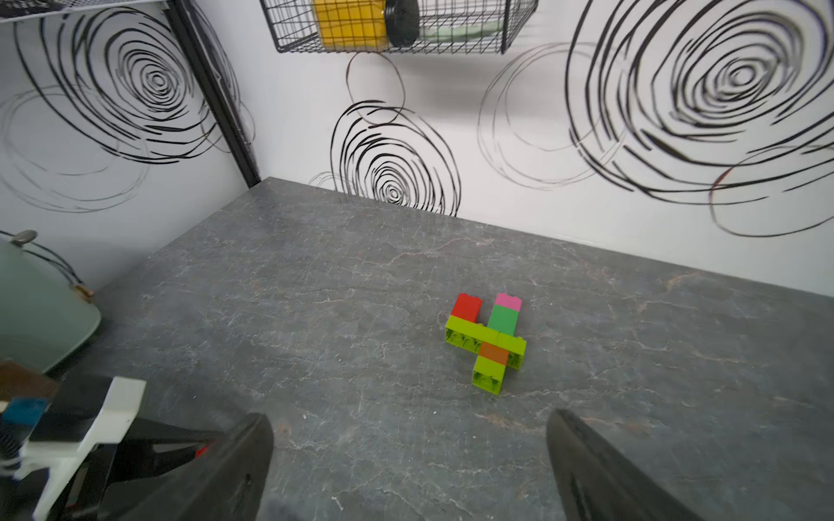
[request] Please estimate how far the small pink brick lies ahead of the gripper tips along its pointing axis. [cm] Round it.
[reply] approximately 26 cm
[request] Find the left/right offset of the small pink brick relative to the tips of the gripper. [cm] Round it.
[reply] 13 cm to the right
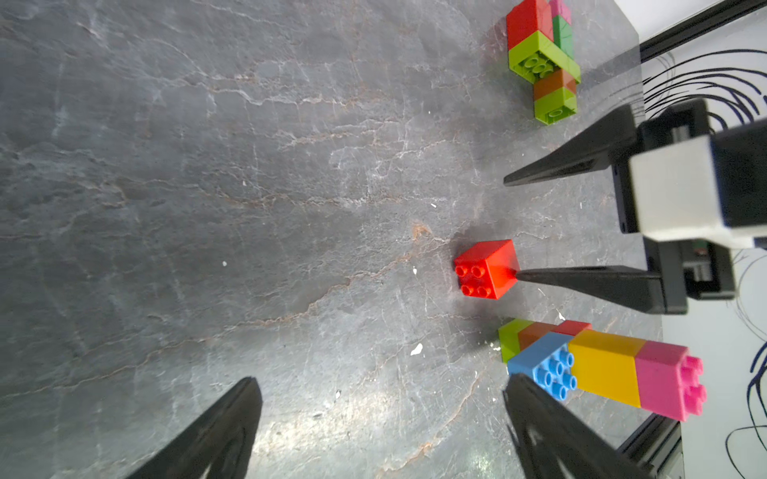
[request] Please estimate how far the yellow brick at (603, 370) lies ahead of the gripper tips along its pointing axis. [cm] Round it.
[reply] approximately 7 cm
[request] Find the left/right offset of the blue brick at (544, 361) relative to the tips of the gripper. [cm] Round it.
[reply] 11 cm to the right
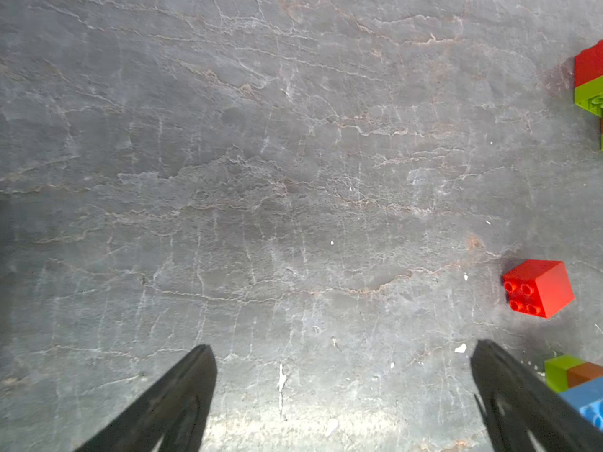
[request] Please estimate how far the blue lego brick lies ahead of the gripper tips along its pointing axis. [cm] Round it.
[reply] approximately 6 cm
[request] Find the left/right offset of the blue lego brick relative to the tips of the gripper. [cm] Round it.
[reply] 18 cm to the right
